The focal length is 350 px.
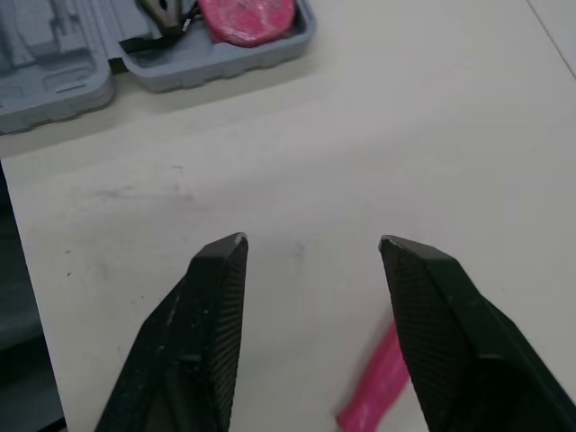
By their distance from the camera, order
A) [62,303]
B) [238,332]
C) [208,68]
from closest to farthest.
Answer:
[238,332] < [62,303] < [208,68]

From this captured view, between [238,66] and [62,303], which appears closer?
[62,303]

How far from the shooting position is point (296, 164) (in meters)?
0.216

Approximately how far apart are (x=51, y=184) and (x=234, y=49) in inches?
5.07

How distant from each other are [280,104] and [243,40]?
0.043 metres

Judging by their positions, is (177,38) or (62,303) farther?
(177,38)

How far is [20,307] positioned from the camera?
178 mm

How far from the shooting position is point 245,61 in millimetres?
215

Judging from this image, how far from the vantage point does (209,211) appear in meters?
0.201

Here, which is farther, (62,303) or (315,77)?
(315,77)

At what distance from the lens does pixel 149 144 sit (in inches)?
8.11

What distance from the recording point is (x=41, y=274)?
0.181 metres

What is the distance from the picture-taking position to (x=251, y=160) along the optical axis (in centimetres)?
21.2

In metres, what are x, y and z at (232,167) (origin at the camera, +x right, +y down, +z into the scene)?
(-0.034, -0.030, 0.210)

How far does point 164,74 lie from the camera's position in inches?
7.84

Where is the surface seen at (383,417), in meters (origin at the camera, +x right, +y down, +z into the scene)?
(0.049, 0.102, 0.182)

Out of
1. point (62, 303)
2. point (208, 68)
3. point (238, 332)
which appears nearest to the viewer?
point (238, 332)

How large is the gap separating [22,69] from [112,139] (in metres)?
0.062

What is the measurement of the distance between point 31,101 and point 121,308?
4.61 inches

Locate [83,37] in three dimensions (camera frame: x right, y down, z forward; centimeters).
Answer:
(-11.8, -10.4, 20.0)

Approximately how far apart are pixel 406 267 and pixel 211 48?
19.6 centimetres

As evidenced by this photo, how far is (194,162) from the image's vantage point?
0.679 ft

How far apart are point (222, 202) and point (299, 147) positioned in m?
0.058
